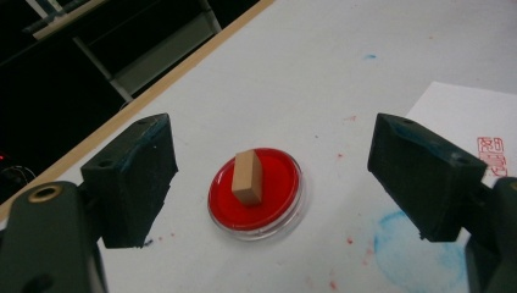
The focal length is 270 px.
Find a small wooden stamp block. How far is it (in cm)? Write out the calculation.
Position in the image: (248, 177)
Edges: (246, 150), (246, 205)
Apparent size = 205 - 150 = 55 px
Real size ≈ 4.1 cm
Distance from the camera = focal length * real size / apparent size = 270 * 4.1 / 55 = 20.1 cm
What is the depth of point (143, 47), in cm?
159.1
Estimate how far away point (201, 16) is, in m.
1.79
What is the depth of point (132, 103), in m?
0.49
